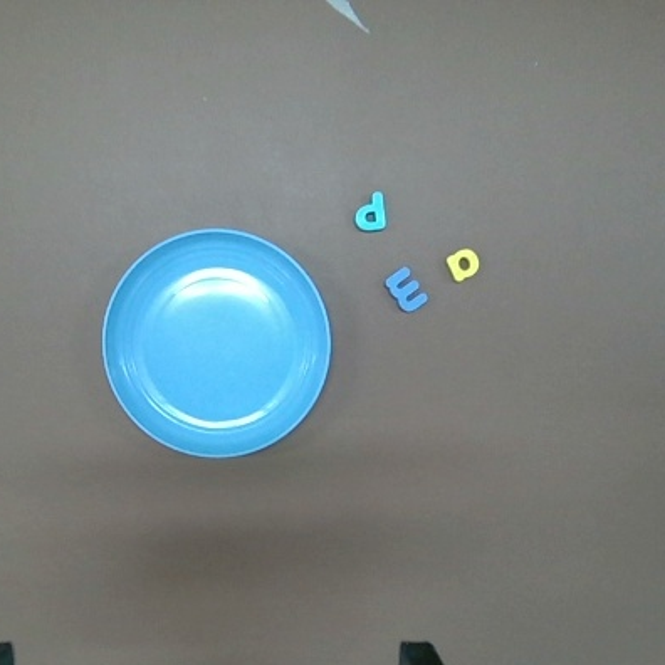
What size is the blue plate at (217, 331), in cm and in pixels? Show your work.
True size ≈ 19.8 cm
Edge pixels: (103, 343), (329, 343)
Size in pixels = 329 - 103 = 226 px
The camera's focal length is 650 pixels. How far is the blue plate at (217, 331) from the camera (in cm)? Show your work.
Distance from the camera = focal length · true size / size in pixels = 650 · 19.8 / 226 = 56.9 cm
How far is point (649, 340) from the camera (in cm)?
58.2
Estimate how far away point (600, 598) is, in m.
0.623
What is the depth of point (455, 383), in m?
0.591
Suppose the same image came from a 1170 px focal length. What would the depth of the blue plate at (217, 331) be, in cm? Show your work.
Distance from the camera = focal length · true size / size in pixels = 1170 · 19.8 / 226 = 102.5 cm
